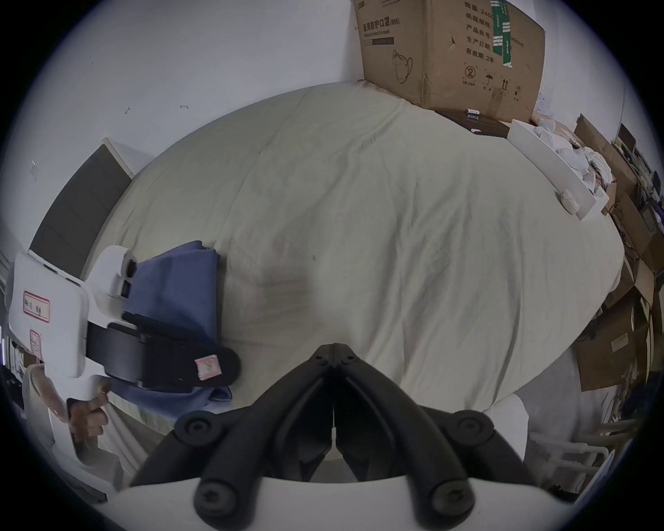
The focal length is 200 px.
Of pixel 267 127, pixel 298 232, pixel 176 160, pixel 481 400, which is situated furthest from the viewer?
pixel 176 160

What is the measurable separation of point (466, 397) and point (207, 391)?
0.726 feet

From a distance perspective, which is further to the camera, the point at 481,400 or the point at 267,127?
the point at 267,127

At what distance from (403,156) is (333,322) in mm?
264

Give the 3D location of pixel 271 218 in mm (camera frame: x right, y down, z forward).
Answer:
(-74, -58, 231)

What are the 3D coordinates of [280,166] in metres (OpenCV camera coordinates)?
(-0.084, -0.164, 0.291)

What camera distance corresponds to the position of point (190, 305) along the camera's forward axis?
0.172 metres

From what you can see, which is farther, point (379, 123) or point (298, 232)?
point (379, 123)

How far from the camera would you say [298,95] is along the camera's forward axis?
58.9 centimetres

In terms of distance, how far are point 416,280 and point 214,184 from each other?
37.2 centimetres

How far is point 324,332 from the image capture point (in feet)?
0.522

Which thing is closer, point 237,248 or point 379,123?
point 237,248

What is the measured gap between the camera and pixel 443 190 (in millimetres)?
216

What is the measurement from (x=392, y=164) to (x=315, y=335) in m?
0.250

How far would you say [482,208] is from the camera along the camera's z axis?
19.5cm

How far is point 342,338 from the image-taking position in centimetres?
15.4

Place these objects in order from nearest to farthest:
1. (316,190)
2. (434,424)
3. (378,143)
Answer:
(434,424) → (316,190) → (378,143)

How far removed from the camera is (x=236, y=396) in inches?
5.41

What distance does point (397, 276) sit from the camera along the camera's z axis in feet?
0.563

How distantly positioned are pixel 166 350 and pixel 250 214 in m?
0.193

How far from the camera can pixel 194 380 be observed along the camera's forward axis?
109 millimetres

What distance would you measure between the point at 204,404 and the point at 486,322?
27.1cm

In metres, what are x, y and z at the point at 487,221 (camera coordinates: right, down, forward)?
(0.188, -0.053, 0.184)
